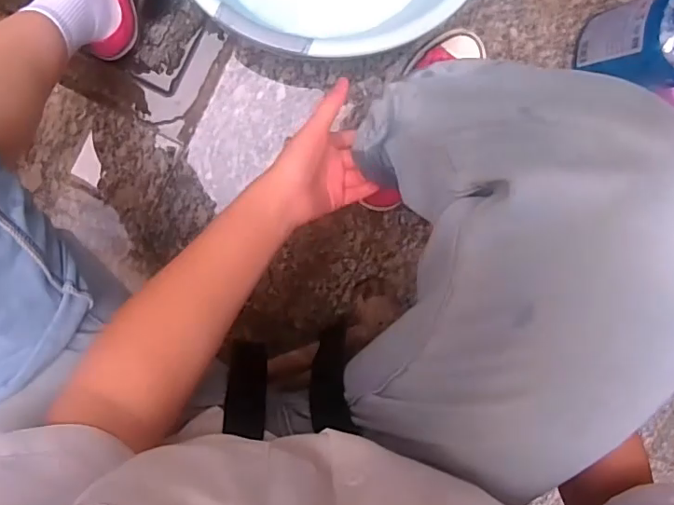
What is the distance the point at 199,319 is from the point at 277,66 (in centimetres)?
40.7

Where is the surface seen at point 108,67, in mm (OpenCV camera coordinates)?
(-289, -225, 651)

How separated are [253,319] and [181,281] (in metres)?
0.374

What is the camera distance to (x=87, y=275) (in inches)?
16.45

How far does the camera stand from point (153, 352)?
0.340 meters

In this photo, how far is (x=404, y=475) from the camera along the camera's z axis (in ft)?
0.982

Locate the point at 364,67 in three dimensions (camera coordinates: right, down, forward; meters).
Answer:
(0.034, -0.226, 0.679)

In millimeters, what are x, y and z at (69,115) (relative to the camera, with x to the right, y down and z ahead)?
(-345, -166, 664)

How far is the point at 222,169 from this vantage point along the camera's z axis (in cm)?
68.5

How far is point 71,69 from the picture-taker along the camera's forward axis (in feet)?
2.123

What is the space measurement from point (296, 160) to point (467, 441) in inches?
10.49

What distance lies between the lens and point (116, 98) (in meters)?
0.663

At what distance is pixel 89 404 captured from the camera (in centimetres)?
33.1

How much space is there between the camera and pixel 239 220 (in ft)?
1.384

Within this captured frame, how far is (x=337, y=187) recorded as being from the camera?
1.678ft

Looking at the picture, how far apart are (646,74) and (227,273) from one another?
0.501 meters
